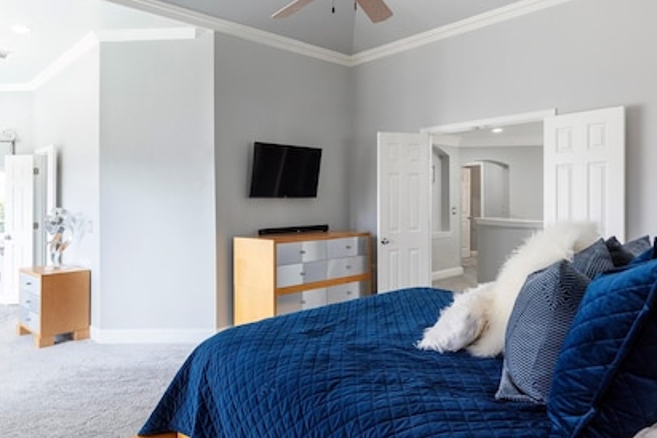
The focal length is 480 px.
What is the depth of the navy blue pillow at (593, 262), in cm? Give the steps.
Edge pixels: (574, 269), (611, 252)
Real span ≈ 13.8 cm
Span in pixels = √((611 - 574)² + (269 - 252)²) = 41 px
Depth = focal length × real span / span in pixels = 480 × 13.8 / 41 = 161.6 cm
